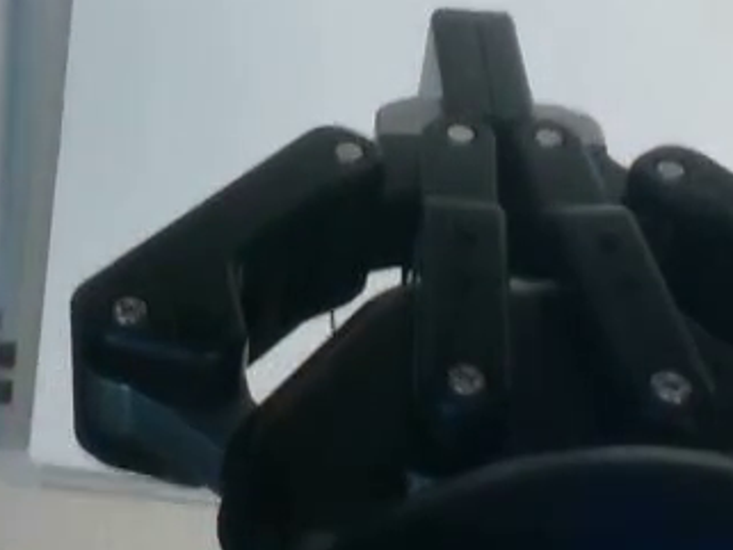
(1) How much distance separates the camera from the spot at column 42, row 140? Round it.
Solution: 52 centimeters.
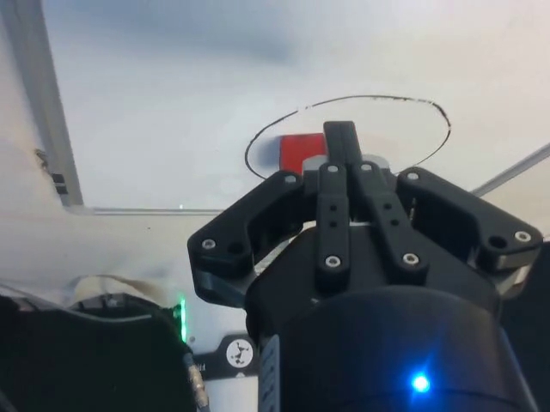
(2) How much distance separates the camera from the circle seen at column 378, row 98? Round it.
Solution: 33 centimeters.
